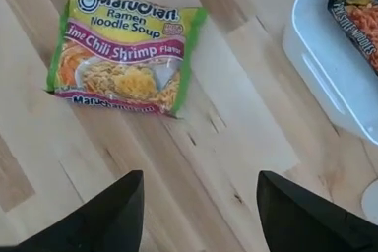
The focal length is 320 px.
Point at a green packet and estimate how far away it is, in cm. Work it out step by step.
Position in the image: (119, 50)
Endpoints: (57, 43), (190, 62)
Apparent size = sqrt((190 - 57)**2 + (62 - 43)**2) = 134 px
Real size ~ 13.3 cm
Depth = focal length * real size / apparent size = 320 * 13.3 / 134 = 31.8 cm
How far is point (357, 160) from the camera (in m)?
0.314
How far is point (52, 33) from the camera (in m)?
0.347
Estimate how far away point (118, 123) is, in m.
0.343
